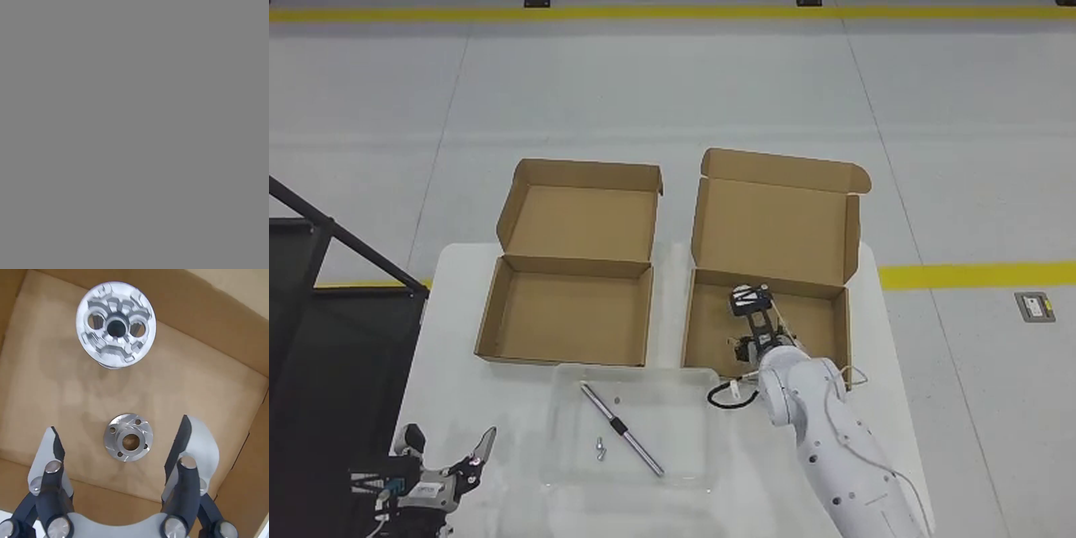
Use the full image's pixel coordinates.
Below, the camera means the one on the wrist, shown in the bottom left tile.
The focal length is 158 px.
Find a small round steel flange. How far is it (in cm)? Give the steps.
Location: (129, 439)
Edges: (103, 437), (152, 437)
Size in the image = 152 - 103 = 49 px
True size ≈ 5.6 cm
Distance from the camera = focal length · true size / size in the image = 158 · 5.6 / 49 = 18.1 cm
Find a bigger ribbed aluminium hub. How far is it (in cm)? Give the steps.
Location: (115, 330)
Edges: (86, 294), (146, 354)
Size in the image = √((146 - 86)² + (354 - 294)²) = 85 px
True size ≈ 5.6 cm
Distance from the camera = focal length · true size / size in the image = 158 · 5.6 / 85 = 10.4 cm
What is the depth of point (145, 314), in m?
0.105
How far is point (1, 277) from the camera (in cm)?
11.8
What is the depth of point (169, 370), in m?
0.179
